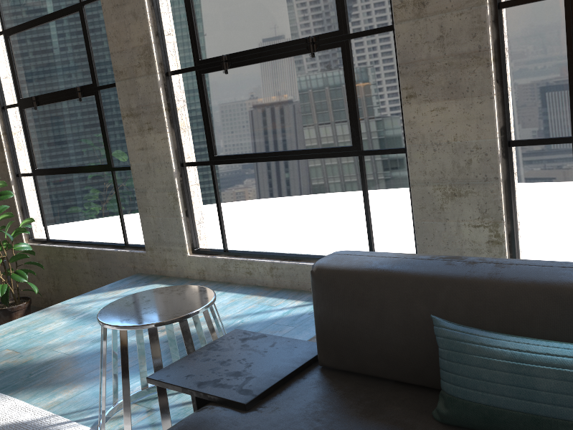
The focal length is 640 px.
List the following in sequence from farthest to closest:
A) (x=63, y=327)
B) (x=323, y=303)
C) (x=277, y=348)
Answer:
1. (x=63, y=327)
2. (x=277, y=348)
3. (x=323, y=303)

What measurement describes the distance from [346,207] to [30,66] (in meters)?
3.21

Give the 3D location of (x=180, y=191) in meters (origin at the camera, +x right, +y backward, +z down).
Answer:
(-0.74, -4.43, -0.16)

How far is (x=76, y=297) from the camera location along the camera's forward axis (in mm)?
4418

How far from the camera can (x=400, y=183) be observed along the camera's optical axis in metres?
3.41

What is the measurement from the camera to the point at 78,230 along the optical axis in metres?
5.39

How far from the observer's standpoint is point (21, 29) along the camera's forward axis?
5.21 m

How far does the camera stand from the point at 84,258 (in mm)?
5300

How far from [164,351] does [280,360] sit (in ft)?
4.63

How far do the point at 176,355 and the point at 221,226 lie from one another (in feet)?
5.50

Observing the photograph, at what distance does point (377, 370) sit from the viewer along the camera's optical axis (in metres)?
1.77

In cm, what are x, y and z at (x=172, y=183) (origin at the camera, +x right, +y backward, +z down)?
(-80, -441, -22)

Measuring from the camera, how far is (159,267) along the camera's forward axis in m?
4.71

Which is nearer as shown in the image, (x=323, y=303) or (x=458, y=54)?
(x=323, y=303)

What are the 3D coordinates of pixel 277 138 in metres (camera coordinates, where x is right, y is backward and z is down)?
(-0.05, -3.85, -0.46)

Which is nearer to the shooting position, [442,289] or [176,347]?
[442,289]

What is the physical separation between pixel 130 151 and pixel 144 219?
51cm

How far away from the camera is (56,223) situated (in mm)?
5584

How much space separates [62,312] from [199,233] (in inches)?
41.6

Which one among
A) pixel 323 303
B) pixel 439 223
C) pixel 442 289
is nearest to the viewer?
pixel 442 289

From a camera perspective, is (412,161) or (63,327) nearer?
(412,161)

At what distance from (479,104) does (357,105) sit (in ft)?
2.30

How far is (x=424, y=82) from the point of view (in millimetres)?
3126
